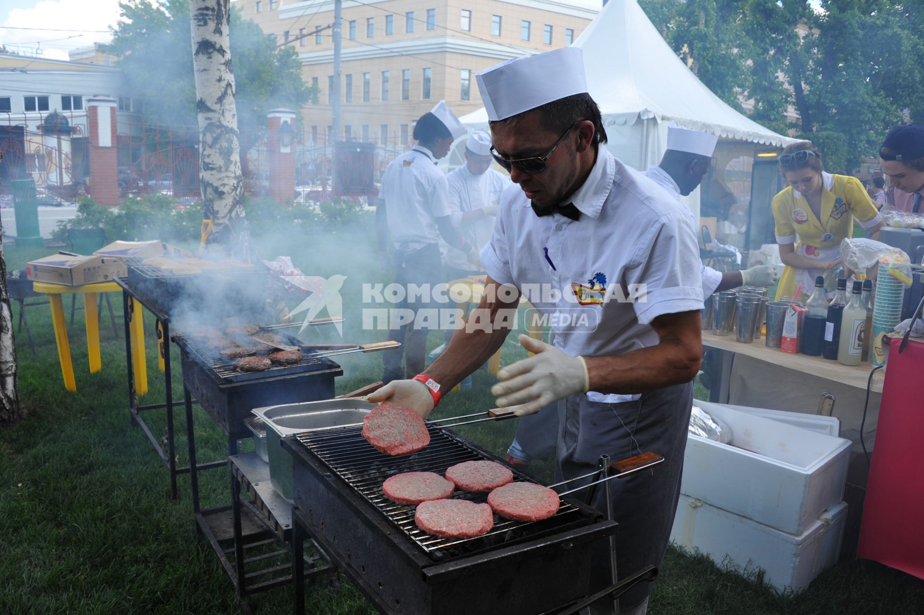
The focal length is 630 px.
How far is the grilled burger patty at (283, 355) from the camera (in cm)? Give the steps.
Endpoints: (268, 358), (303, 354)
Real size ≈ 17.7 cm
Size in the image = √((303 - 268)² + (358 - 354)²) = 35 px
Depth = focal length · real size / size in the image = 630 · 17.7 / 35 = 318.6 cm
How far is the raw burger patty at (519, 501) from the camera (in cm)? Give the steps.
Endpoints: (488, 494), (559, 508)
Real size ≈ 19.4 cm
Size in the image = √((559 - 488)² + (508 - 494)²) = 72 px
Depth = focal length · real size / size in the image = 630 · 19.4 / 72 = 169.8 cm
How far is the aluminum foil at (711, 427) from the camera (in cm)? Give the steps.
Endpoints: (690, 415), (731, 441)
Real size ≈ 28.2 cm
Size in the image = √((731 - 690)² + (441 - 415)²) = 49 px
Depth = focal length · real size / size in the image = 630 · 28.2 / 49 = 362.6 cm
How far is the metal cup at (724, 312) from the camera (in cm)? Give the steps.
Endpoints: (725, 290), (723, 335)
Real size ≈ 30.1 cm
Size in the image = √((725 - 723)² + (335 - 290)²) = 45 px
Depth = focal length · real size / size in the image = 630 · 30.1 / 45 = 421.4 cm
